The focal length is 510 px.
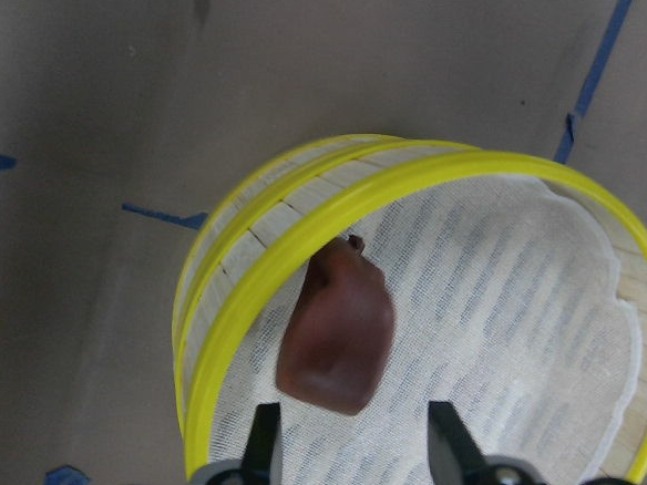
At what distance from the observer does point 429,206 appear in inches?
8.58

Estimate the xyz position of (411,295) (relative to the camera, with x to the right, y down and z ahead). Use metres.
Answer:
(0.039, 0.024, 0.229)

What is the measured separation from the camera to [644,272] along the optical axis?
0.22 metres

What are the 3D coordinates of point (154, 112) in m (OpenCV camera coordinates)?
(-0.086, -0.066, 0.261)

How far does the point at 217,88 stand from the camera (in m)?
0.27

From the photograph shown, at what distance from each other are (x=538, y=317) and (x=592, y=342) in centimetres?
3.5

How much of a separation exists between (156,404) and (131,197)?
0.12 m

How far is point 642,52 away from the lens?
0.33m

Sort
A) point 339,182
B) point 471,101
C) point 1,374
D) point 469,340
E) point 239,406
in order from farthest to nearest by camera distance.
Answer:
point 471,101
point 1,374
point 469,340
point 239,406
point 339,182

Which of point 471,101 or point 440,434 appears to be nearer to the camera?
point 440,434

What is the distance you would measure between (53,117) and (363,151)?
15.7cm

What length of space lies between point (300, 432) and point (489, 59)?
0.23 meters

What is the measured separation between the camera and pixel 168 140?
266mm

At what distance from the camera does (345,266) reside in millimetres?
197

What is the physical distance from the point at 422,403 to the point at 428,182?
11.8 cm

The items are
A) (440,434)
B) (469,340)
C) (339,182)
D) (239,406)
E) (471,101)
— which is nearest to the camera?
(440,434)

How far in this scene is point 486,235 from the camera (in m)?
0.23

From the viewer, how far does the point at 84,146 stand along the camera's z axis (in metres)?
0.26

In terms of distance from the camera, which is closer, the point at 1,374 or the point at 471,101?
the point at 1,374

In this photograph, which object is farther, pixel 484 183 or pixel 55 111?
pixel 55 111

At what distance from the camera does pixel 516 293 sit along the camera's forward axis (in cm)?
24.3

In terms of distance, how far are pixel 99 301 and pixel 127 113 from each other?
102 mm

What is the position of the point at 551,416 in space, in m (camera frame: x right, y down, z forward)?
(0.119, 0.091, 0.267)
